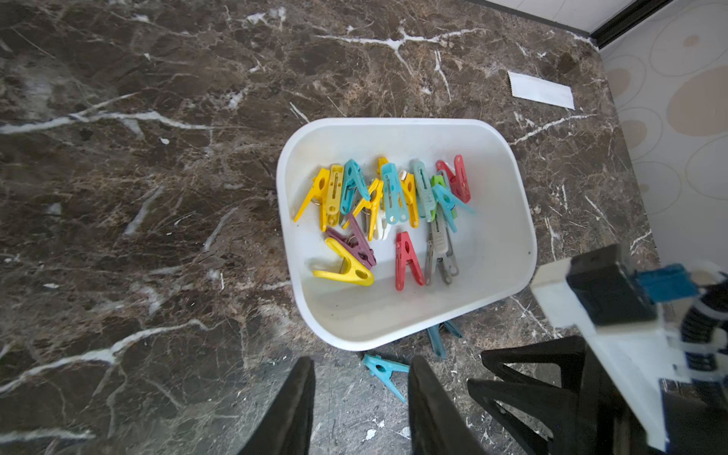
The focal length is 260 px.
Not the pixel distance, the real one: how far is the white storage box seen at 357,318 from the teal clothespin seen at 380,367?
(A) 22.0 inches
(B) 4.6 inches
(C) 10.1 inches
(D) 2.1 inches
(D) 2.1 inches
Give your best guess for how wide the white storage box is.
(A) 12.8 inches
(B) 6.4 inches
(B) 6.4 inches
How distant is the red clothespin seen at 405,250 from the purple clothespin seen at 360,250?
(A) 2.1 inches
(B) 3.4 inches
(A) 2.1 inches
